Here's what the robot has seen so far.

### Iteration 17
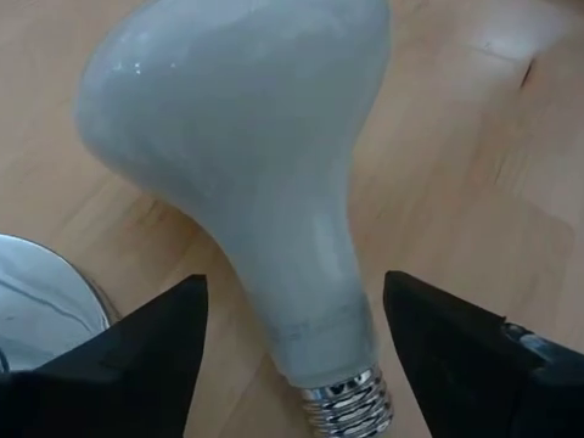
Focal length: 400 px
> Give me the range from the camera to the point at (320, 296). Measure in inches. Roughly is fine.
Looks like 4 inches.
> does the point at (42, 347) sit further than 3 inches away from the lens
Yes.
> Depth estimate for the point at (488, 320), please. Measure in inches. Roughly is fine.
The camera is 3 inches from the point at (488, 320).

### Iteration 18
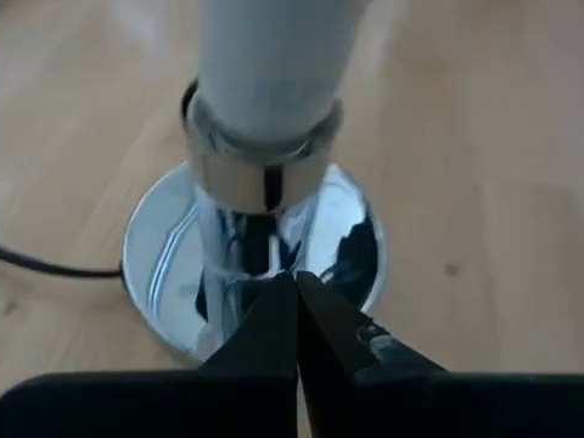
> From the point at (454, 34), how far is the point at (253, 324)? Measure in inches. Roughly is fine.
Around 11 inches.
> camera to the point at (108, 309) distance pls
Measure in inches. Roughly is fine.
Its depth is about 6 inches.
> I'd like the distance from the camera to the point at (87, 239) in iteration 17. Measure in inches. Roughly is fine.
Estimated at 5 inches.
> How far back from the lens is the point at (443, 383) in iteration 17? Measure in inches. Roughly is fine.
3 inches.

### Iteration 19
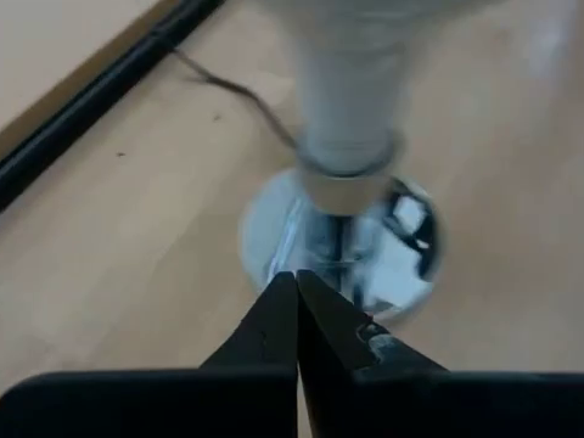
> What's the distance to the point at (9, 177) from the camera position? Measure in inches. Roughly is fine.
Maybe 9 inches.

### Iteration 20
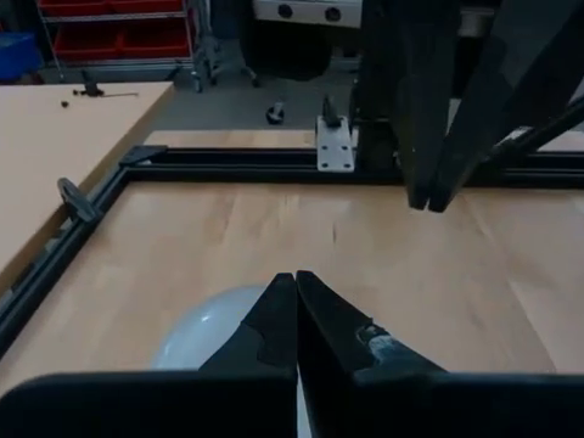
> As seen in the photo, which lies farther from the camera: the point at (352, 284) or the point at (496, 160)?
The point at (496, 160) lies farther out.
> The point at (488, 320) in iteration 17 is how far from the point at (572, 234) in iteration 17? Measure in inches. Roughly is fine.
Around 4 inches, point to point.
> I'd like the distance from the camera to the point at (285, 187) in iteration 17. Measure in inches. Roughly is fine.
It's 4 inches away.
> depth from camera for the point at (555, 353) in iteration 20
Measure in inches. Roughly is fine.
Roughly 14 inches.
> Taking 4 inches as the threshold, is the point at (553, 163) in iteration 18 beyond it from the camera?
Yes.
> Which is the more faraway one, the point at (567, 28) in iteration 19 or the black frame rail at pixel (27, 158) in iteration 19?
The point at (567, 28) in iteration 19, it's more distant.
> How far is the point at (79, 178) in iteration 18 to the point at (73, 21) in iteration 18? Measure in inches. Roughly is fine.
Around 6 inches.
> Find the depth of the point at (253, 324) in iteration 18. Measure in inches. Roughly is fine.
Approximately 3 inches.
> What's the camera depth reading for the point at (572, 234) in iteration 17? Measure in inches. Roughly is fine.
About 6 inches from the camera.
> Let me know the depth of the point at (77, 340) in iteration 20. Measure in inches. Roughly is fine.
Around 14 inches.
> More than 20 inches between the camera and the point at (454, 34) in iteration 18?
No.
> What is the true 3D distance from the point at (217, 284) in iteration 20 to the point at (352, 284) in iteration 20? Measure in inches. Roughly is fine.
approx 5 inches
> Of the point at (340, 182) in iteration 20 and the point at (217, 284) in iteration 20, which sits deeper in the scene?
It's the point at (340, 182) in iteration 20.
